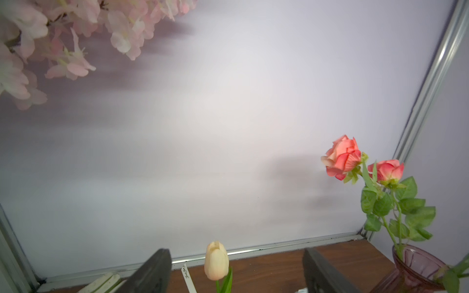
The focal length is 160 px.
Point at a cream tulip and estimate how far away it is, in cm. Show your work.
Pixel: (217, 261)
Edges: (205, 260), (228, 260)
Size in pixels = 228 - 205 = 23 px
Physical size: about 3.2 cm
Distance = focal length * physical size / size in pixels = 160 * 3.2 / 23 = 22.3 cm
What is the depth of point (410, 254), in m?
0.366
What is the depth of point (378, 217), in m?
0.341
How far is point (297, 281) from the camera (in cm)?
50.8
